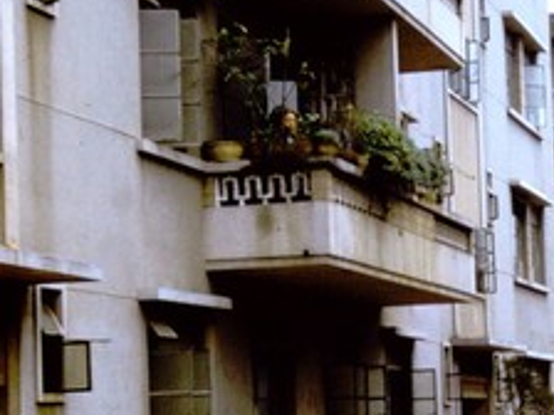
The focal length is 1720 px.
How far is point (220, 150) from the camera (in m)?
16.219
